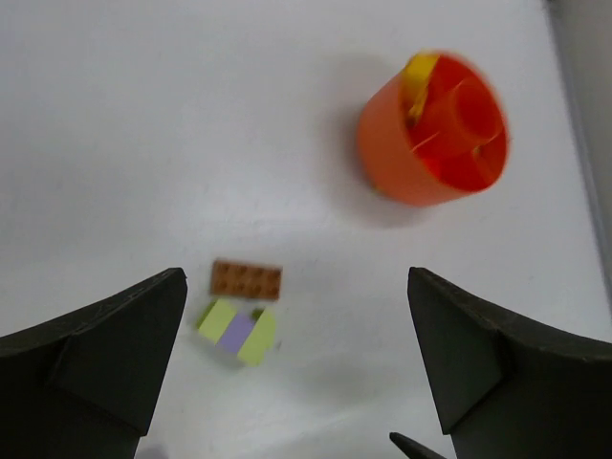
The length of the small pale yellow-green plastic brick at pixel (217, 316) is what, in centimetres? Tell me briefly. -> 3.3 cm end to end.
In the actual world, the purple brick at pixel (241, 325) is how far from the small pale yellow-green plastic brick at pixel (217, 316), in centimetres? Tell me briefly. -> Best guess: 2.2 cm.
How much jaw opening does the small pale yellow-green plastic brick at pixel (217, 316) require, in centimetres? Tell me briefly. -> Approximately 2.1 cm.
